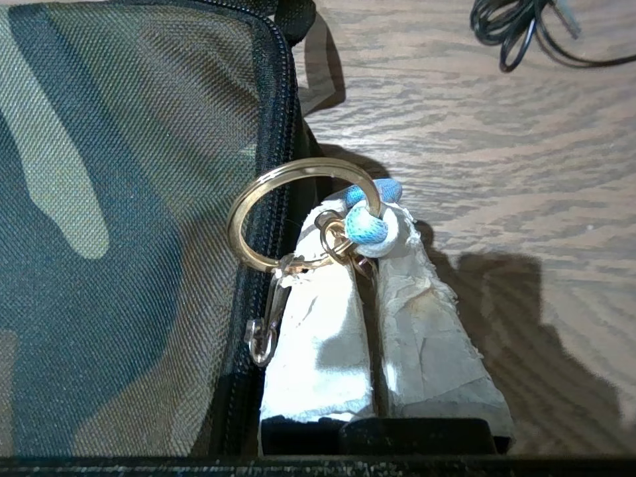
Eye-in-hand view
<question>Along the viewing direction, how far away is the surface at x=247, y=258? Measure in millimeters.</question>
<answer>109 millimeters or so.</answer>
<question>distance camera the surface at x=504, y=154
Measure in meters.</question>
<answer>About 0.288 meters from the camera.</answer>
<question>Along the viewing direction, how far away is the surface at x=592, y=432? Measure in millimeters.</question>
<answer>About 265 millimeters.</answer>
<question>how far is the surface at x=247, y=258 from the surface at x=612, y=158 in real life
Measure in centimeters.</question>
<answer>Looks like 27.5 centimeters.</answer>
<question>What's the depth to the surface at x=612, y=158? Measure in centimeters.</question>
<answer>Depth: 27.6 centimeters.</answer>
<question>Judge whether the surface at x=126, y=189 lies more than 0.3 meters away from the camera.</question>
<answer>no</answer>
